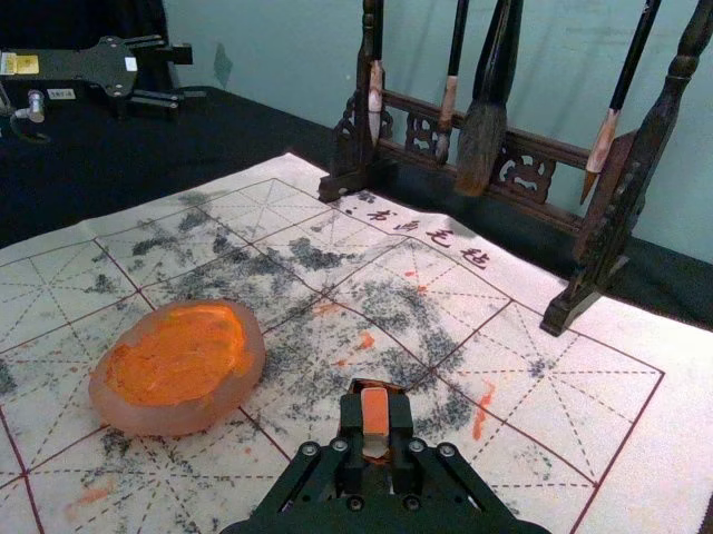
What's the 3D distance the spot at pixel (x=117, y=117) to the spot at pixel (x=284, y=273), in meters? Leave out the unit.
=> 0.189
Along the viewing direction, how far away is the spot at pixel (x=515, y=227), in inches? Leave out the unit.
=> 15.7
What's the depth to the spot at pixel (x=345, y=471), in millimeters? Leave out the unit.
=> 139
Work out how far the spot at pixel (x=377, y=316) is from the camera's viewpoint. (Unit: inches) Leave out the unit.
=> 11.7
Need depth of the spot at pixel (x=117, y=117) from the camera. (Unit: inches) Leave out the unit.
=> 14.1
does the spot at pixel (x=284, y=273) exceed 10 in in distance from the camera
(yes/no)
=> yes
